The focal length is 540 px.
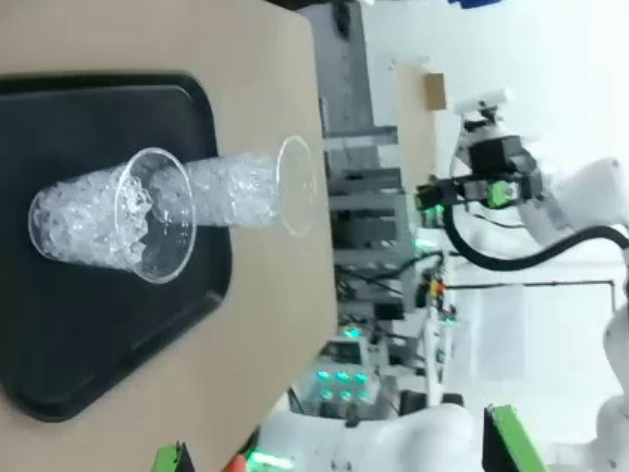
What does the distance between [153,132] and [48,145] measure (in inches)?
5.62

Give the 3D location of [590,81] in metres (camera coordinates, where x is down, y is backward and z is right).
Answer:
(-1.094, -3.328, 1.906)

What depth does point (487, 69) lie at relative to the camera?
3641 millimetres

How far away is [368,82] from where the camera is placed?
4164 mm

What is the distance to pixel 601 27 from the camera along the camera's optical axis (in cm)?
320.7

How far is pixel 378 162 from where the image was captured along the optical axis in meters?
4.155

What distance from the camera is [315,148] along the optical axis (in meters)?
0.947

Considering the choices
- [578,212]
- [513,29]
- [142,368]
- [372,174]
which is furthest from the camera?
[513,29]

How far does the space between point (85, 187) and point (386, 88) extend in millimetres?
3944

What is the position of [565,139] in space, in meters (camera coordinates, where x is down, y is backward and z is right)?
(-0.692, -3.491, 1.754)

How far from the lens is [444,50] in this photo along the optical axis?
12.291ft

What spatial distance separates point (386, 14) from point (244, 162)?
3830mm

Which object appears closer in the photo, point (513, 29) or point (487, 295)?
point (487, 295)

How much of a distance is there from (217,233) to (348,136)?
195.3 cm

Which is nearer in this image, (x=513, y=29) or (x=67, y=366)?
(x=67, y=366)

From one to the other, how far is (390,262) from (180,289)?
190.1 centimetres

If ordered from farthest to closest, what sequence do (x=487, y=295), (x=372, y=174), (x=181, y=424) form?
(x=372, y=174), (x=487, y=295), (x=181, y=424)

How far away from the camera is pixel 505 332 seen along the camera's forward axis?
2.418 m

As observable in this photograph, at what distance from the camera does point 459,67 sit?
3725 mm

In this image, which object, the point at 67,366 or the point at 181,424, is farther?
the point at 181,424

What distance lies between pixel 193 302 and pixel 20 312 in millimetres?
235

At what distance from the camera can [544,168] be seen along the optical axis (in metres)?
0.689

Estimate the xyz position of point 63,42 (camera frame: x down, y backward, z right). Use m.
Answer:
(-0.165, -0.405, -0.211)
